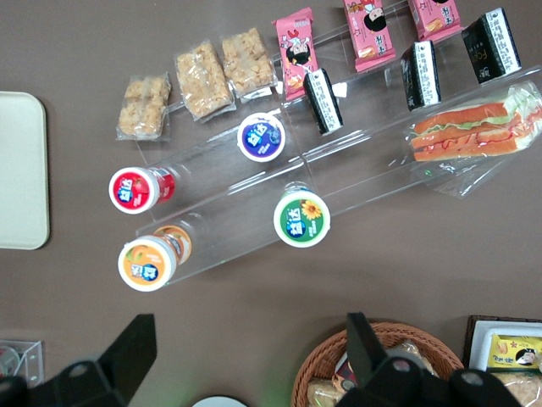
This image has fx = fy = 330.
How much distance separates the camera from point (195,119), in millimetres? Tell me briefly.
493mm or so.
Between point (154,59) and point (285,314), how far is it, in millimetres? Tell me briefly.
Best guess: 482mm.
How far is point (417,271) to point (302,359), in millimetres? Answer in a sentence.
The distance is about 255mm.
